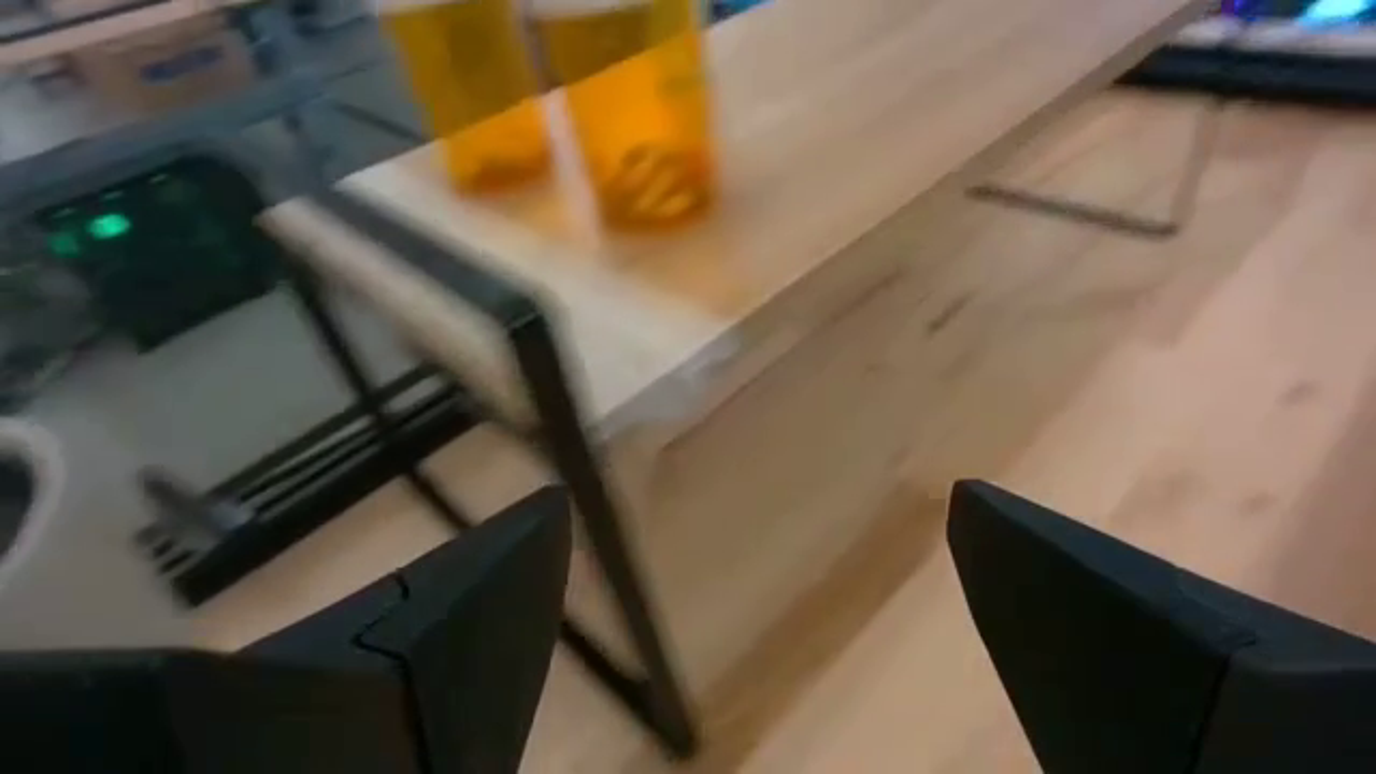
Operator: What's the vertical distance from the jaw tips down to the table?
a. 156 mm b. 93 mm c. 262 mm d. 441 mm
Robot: a.
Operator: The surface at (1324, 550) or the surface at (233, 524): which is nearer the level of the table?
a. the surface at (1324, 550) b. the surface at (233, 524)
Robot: a.
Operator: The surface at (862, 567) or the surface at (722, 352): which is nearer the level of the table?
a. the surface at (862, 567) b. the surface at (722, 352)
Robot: a.
